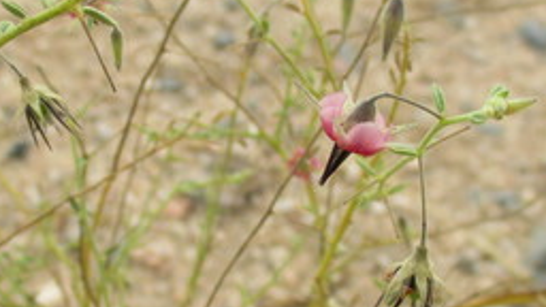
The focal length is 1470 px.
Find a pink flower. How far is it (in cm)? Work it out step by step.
Pixel: (350, 128)
Opposite edges: (323, 184), (348, 94)
Span in the image = sqrt((348 - 323)**2 + (184 - 94)**2) = 93 px
Physical span ~ 1.4 cm
Distance from the camera = focal length * physical span / span in the image = 1470 * 1.4 / 93 = 22.1 cm
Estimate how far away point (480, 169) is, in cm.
43.3
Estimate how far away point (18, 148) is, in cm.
42.2
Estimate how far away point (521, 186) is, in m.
0.428
